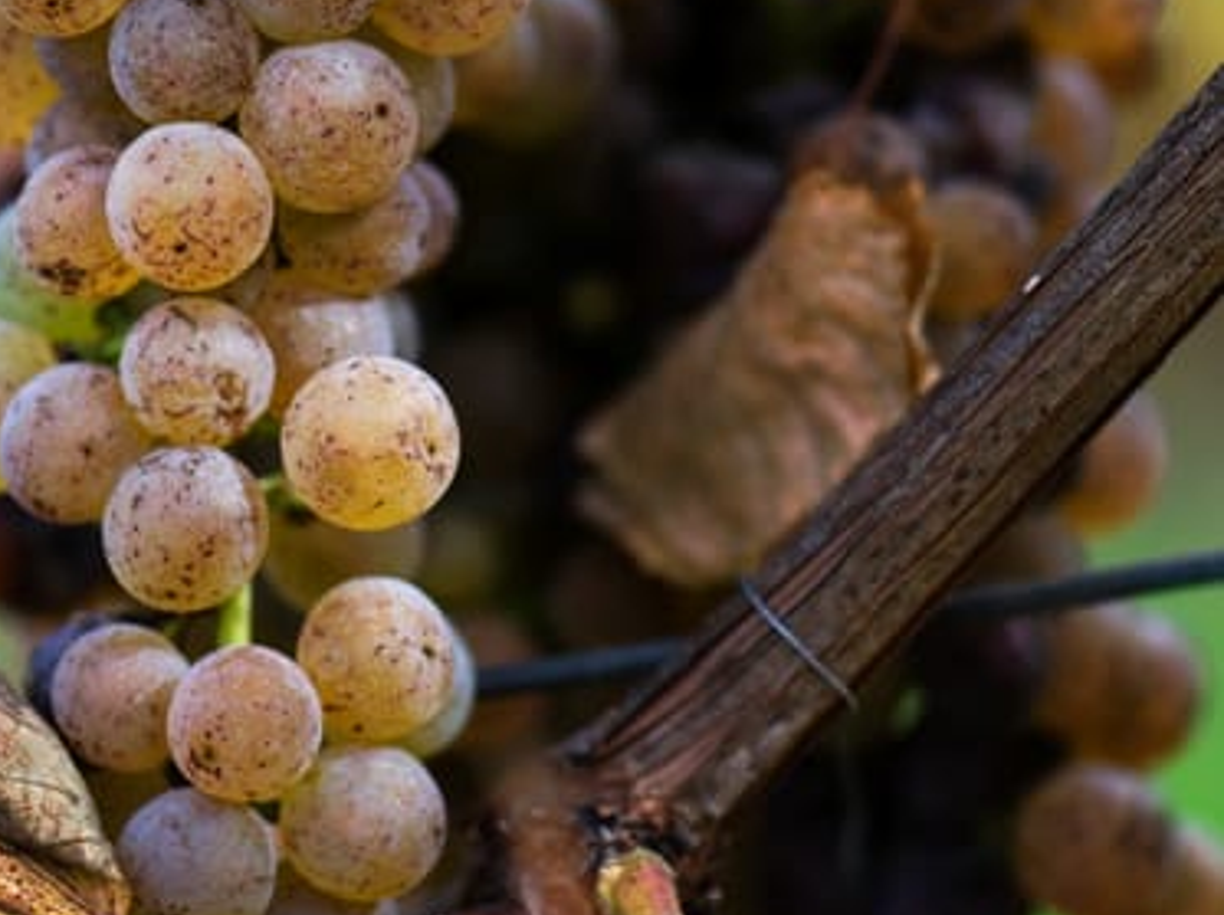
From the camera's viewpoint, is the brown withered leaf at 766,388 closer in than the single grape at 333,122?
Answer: No.
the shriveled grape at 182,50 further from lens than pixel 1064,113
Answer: No.
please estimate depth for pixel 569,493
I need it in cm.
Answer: 39.2 cm.
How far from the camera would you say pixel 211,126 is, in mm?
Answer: 301 mm.
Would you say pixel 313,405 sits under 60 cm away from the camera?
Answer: Yes.
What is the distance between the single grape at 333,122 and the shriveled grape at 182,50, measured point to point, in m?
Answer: 0.013 m.
